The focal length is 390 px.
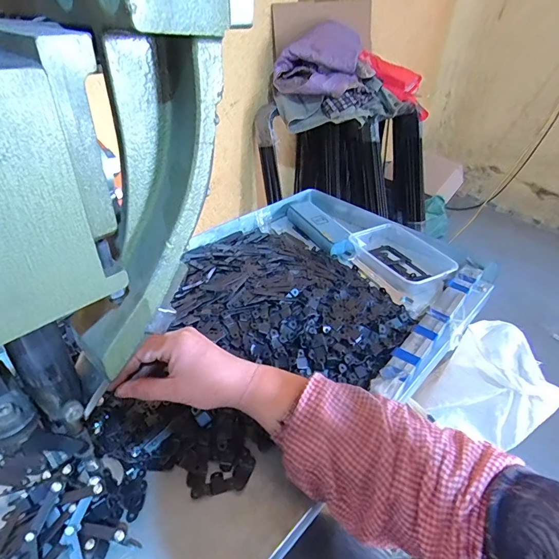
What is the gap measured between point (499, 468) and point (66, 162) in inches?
14.91

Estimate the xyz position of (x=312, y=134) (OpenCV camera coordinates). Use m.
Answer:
(0.139, -0.607, 1.635)

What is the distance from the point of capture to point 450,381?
113.7 cm

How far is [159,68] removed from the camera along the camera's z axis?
222 mm

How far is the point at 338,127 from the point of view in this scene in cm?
150.0

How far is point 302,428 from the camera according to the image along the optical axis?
13.51 inches

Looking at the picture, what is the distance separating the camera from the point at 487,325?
3.706 ft

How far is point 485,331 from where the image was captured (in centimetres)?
114.1

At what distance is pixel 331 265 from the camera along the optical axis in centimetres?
66.3

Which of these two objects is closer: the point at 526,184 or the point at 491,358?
the point at 491,358

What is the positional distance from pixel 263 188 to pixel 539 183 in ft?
5.934

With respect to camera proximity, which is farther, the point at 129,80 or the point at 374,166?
the point at 374,166

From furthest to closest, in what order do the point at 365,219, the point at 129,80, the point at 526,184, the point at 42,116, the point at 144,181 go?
the point at 526,184
the point at 365,219
the point at 144,181
the point at 129,80
the point at 42,116

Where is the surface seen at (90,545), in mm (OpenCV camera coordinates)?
(-152, 213, 314)

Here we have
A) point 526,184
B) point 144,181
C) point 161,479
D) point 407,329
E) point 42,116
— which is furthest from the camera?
point 526,184

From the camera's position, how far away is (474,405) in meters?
1.151

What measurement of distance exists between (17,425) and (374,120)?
4.882 ft

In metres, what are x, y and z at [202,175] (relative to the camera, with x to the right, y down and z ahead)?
(-0.048, -0.064, 0.241)

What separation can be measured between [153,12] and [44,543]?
1.276 ft

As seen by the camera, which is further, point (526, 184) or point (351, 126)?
point (526, 184)

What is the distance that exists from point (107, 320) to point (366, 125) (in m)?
1.401

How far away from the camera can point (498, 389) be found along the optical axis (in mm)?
1058

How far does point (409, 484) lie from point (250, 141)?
1456mm
